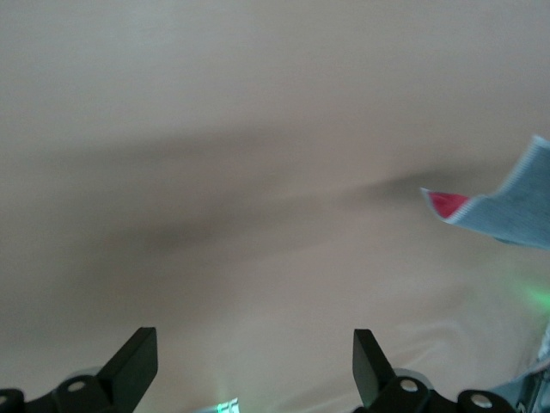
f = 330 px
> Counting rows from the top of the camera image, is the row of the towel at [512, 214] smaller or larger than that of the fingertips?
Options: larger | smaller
smaller
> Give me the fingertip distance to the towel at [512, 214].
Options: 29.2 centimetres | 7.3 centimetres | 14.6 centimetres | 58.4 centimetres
29.2 centimetres
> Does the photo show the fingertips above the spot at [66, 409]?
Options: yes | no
yes
